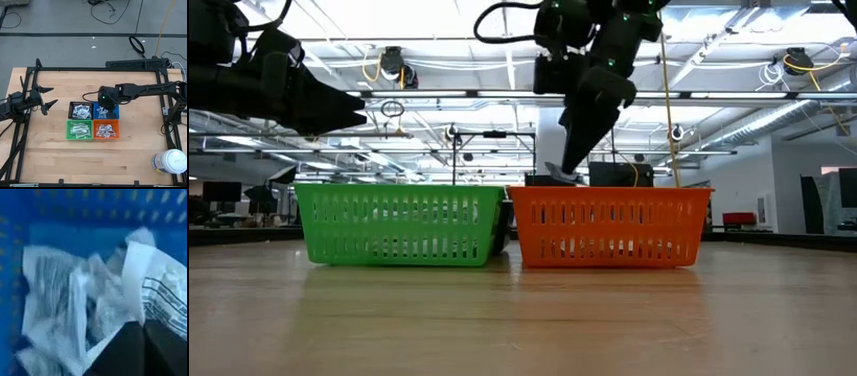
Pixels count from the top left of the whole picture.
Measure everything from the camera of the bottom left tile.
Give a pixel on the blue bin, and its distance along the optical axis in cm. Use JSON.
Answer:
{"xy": [114, 209], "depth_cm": 18.2}

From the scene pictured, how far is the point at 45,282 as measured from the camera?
19.5 cm

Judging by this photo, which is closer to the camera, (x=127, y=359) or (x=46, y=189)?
(x=127, y=359)

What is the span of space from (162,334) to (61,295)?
0.347 ft

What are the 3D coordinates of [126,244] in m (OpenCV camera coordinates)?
(0.017, -0.020, 0.200)

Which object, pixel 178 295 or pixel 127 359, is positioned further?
pixel 178 295

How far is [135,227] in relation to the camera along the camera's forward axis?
0.20 m

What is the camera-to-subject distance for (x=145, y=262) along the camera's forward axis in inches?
6.88

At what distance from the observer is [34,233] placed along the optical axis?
199 millimetres

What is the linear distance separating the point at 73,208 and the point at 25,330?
0.07m

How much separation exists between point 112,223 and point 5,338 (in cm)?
7.9

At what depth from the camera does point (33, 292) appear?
19.7 centimetres

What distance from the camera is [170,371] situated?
0.07 metres

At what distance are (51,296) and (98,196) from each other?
0.188 ft

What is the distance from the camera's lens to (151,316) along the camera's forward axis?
0.17 meters

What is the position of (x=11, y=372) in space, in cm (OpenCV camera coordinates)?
(-3.9, 4.3, 18.6)

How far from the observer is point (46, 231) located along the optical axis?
0.654 feet
